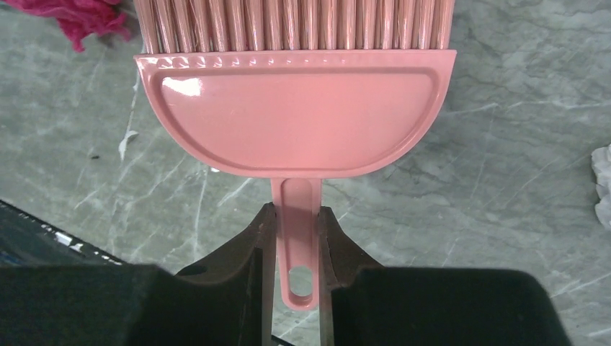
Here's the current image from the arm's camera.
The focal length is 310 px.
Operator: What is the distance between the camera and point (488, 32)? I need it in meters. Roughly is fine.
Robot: 0.20 m
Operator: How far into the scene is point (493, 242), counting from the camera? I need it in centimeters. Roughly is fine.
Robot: 23 cm
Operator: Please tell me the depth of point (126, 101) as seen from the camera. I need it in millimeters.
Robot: 259 mm
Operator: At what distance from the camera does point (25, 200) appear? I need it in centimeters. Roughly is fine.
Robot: 31 cm
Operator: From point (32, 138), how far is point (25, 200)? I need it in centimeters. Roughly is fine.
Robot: 7 cm
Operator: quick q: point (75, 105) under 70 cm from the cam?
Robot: Yes
